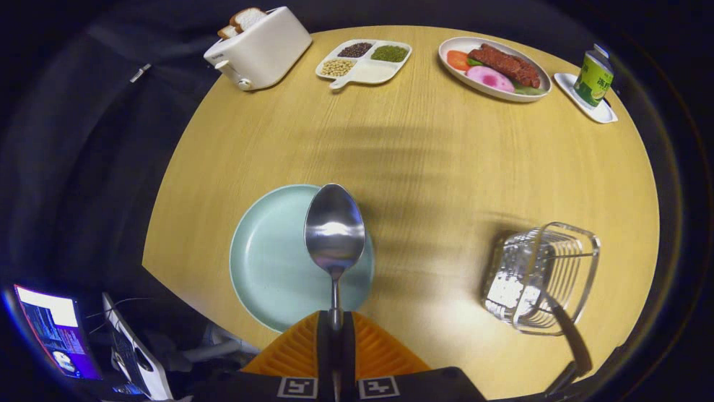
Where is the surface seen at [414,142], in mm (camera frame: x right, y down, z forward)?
(77, -89, 298)

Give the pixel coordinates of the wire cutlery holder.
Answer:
(539, 278)

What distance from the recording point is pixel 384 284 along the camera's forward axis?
250mm

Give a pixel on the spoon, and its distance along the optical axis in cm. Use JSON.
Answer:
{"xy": [334, 231], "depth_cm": 14.0}

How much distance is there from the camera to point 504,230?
0.232 metres

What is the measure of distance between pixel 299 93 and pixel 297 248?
0.323m

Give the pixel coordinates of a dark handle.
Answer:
[575, 341]

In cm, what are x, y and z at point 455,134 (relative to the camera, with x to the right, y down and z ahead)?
(13.2, -10.4, 28.7)

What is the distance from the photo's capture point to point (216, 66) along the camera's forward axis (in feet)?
1.085

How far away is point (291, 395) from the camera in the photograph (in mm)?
47

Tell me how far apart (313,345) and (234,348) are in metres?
1.449

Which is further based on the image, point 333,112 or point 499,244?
point 333,112

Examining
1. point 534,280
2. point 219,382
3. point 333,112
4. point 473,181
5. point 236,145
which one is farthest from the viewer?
point 236,145

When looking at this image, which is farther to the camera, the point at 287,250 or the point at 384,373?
the point at 287,250

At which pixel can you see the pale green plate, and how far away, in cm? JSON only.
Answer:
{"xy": [264, 264], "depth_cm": 29.3}

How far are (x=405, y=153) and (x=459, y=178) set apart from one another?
0.256 ft

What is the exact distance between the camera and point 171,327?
0.737 m

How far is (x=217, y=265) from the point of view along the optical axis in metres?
0.322

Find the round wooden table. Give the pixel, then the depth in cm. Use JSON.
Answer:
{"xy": [433, 170], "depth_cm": 27.9}

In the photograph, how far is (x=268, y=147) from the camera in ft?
1.206

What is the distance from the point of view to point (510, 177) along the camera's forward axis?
0.248m

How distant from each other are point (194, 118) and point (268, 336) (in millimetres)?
625
